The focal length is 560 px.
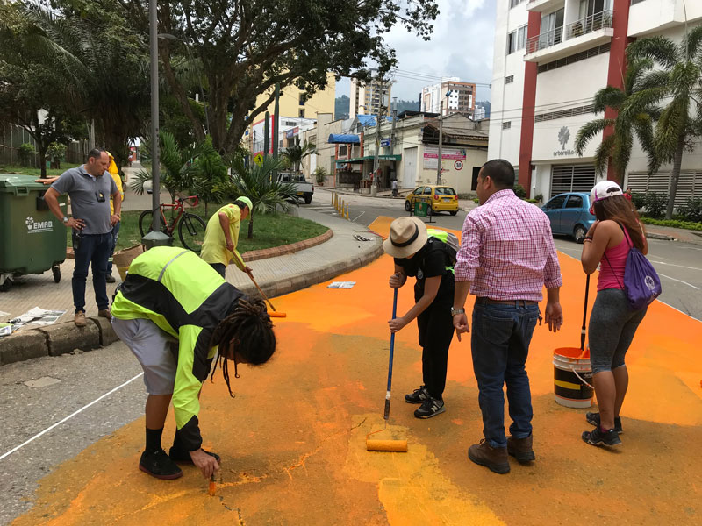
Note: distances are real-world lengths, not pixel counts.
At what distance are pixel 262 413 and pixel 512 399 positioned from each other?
1.73 metres

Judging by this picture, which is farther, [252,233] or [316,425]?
[252,233]

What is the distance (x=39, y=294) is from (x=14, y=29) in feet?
60.9

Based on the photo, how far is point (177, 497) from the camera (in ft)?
9.45

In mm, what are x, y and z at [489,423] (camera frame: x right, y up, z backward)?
(796, -927, -3225)

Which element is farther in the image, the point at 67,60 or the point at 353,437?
the point at 67,60

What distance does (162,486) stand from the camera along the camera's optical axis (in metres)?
2.98

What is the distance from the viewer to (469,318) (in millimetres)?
6723

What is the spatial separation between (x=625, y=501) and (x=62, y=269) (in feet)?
25.7

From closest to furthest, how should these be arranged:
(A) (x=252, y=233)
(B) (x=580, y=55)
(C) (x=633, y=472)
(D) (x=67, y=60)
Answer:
(C) (x=633, y=472), (A) (x=252, y=233), (D) (x=67, y=60), (B) (x=580, y=55)

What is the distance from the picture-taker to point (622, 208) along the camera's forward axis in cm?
351

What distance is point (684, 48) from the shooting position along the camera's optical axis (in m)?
21.8

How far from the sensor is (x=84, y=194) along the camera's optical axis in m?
5.41

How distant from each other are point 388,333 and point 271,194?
24.3ft

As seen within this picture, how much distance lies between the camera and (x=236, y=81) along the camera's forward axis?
2094 centimetres

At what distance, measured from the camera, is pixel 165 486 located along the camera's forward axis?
298 centimetres

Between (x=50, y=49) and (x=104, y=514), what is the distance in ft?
73.2

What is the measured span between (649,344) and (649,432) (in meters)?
2.48

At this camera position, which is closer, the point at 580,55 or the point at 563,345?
the point at 563,345

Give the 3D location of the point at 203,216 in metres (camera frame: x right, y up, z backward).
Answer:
(-4.34, 1.35, -16.42)

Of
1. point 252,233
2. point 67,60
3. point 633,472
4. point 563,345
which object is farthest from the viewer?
point 67,60

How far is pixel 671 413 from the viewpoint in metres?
4.07

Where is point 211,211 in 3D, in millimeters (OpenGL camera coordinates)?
(-4578, 1679, -18312)
